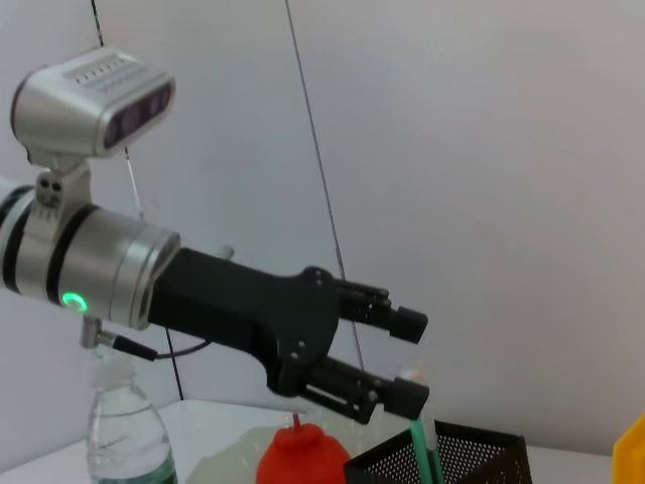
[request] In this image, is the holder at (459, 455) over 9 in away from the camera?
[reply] Yes.
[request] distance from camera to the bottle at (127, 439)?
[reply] Approx. 0.450 m.
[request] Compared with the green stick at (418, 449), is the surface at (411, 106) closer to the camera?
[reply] No.
